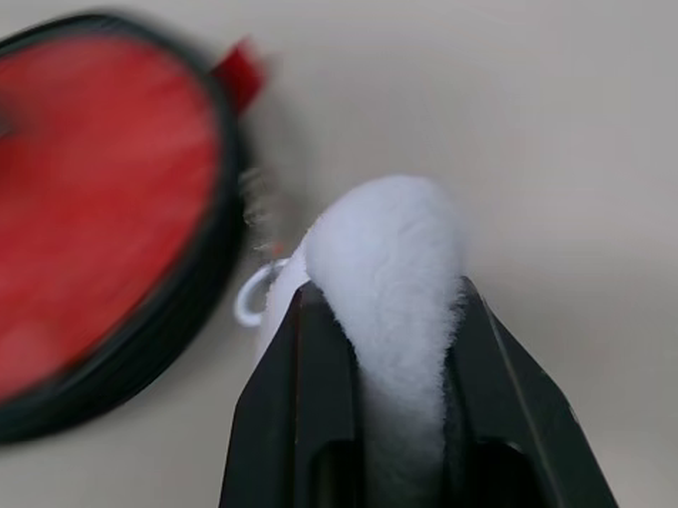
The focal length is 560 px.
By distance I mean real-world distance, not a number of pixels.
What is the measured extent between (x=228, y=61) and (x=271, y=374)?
198 millimetres

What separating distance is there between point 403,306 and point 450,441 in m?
0.016

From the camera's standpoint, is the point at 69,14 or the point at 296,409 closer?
the point at 296,409

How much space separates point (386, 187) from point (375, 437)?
0.110ft

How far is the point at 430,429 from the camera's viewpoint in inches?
2.55

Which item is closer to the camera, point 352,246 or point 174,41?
point 352,246

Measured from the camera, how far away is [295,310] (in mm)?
75

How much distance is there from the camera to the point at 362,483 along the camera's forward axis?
62 millimetres

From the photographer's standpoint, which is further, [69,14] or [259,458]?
[69,14]

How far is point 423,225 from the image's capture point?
74mm

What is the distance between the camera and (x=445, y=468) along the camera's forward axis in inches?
2.54

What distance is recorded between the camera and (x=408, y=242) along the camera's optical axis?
0.236ft

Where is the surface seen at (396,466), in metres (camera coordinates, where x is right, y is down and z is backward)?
(0.007, 0.024, -0.065)

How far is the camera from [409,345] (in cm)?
6.6

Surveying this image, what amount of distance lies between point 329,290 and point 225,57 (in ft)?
0.625

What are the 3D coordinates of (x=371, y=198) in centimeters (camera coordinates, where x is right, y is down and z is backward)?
(0.4, -0.8, -7.7)

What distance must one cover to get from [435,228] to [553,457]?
0.031 metres

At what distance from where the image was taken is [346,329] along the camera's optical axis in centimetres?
6.9

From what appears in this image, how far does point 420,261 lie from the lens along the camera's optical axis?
2.79 inches

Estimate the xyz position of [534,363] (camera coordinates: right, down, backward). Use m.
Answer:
(0.023, 0.013, -0.067)
